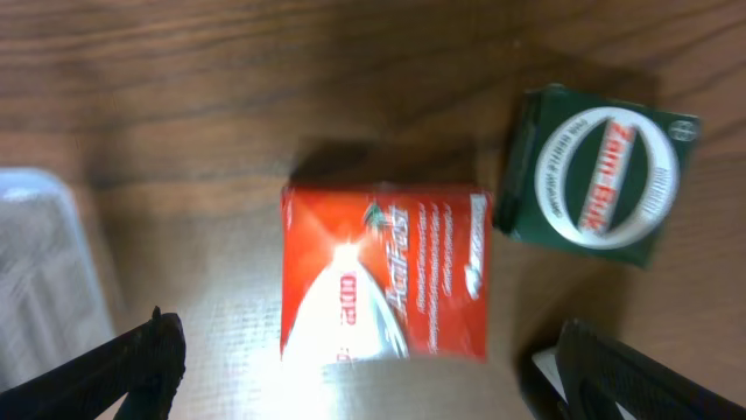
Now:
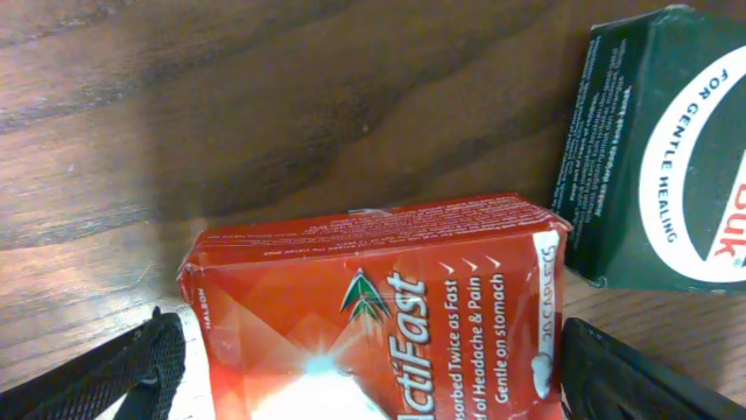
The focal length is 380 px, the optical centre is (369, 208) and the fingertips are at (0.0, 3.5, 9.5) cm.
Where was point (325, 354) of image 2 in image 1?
[350, 246]
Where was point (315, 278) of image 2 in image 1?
[350, 202]
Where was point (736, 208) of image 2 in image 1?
[594, 198]
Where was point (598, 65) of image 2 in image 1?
[525, 113]
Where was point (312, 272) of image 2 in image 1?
[349, 198]
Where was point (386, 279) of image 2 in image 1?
[388, 206]
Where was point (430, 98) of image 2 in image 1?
[430, 123]
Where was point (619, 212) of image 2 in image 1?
[524, 193]
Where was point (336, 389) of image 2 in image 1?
[353, 266]
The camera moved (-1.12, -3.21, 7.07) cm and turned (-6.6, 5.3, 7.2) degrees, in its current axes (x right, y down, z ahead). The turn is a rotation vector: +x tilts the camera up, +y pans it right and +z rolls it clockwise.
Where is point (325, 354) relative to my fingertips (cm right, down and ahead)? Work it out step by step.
Same point in image 1: (350, 246)
Lens distortion: small
Without the rotation = (350, 246) rotated by (6.6, -5.3, -7.2) degrees = (317, 207)
Parallax in y = 207 - 354 = -147 px
Pixels from centre = 207 - 208 = -1 px
Depth = (focal length * move down - pixels from centre * move ahead) / parallax = (380 * (-3.21) - (-1) * 7.07) / (-147) = (-1219.8 - (-7.07)) / (-147) = -1212.73 / (-147) = 8.2 cm
Right of the camera = (x - centre x) * depth / focal length = (325 - 369) * 8.2 / 380 = -0.9 cm
Down from the camera = (y - centre y) * depth / focal length = (354 - 208) * 8.2 / 380 = 3.2 cm
Offset = (right, down, depth) - fingertips = (-0.9, 3.2, 8.2) - (0.0, 3.5, 9.5) = (-0.9, -0.3, -1.3) cm
Between the fingers? yes
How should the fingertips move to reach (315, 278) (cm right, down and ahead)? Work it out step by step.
Same point in image 1: (350, 202)
Lens distortion: small
Without the rotation = (350, 202) rotated by (6.6, -5.3, -7.2) degrees = (311, 162)
Parallax in y = 162 - 278 = -116 px
Pixels from centre = 162 - 208 = -46 px
Depth = (focal length * move down - pixels from centre * move ahead) / parallax = (380 * (-3.21) - (-46) * 7.07) / (-116) = (-1219.8 - (-325.22)) / (-116) = -894.58 / (-116) = 7.7 cm
Right of the camera = (x - centre x) * depth / focal length = (315 - 369) * 7.7 / 380 = -1.1 cm
Down from the camera = (y - centre y) * depth / focal length = (278 - 208) * 7.7 / 380 = 1.4 cm
Offset = (right, down, depth) - fingertips = (-1.1, 1.4, 7.7) - (0.0, 3.5, 9.5) = (-1.1, -2.1, -1.8) cm
Between the fingers? no
